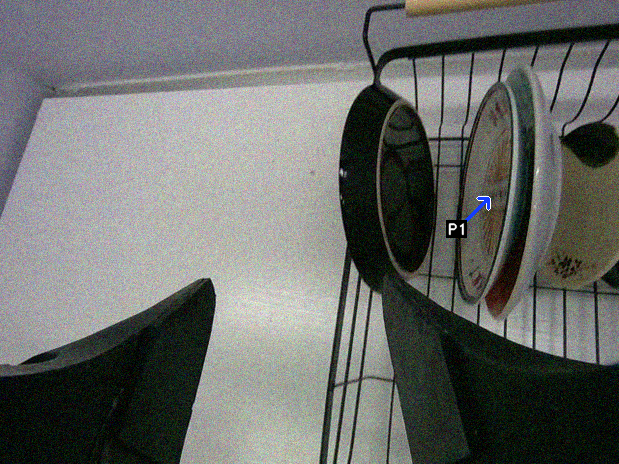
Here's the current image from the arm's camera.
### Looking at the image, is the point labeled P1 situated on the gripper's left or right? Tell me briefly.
Right, no doubt.

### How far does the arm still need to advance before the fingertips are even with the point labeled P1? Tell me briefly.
176 mm in the pointing direction.

